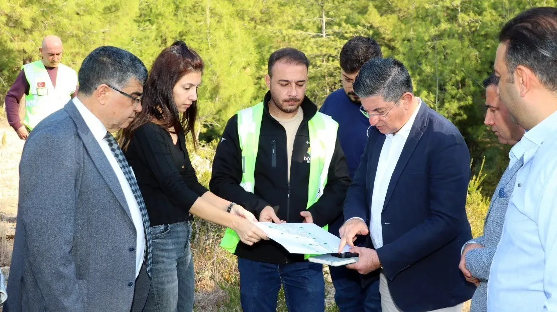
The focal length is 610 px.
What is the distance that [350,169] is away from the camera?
403 cm

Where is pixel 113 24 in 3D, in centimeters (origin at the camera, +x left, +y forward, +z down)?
(528, 1982, -423)

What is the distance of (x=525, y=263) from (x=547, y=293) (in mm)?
138

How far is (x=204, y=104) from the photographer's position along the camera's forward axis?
2270cm

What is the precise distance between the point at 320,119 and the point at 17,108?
14.1 feet

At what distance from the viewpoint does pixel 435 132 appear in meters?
2.93

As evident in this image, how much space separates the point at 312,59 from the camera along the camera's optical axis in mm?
28210

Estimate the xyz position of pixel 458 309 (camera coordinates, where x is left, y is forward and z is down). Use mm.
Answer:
(-918, 3042, 785)

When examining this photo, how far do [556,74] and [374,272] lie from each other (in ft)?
6.59

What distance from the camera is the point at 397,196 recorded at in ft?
9.80

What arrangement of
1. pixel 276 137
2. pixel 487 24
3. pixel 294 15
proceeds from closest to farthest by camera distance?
1. pixel 276 137
2. pixel 487 24
3. pixel 294 15

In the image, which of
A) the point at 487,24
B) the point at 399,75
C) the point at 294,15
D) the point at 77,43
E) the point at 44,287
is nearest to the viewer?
the point at 44,287

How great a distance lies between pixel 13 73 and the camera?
21320 millimetres

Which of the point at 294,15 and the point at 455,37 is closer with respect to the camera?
the point at 455,37

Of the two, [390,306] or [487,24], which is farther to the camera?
[487,24]

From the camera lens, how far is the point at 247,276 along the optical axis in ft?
11.6

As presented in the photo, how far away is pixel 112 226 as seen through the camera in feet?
8.03

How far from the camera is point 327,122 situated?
365 cm

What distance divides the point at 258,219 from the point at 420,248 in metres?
1.00

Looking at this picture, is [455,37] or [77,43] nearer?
[77,43]

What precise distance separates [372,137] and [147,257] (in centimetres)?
135

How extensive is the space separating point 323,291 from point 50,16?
17.0m

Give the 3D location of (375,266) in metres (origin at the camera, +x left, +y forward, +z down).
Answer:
(-0.49, 3.01, 0.55)
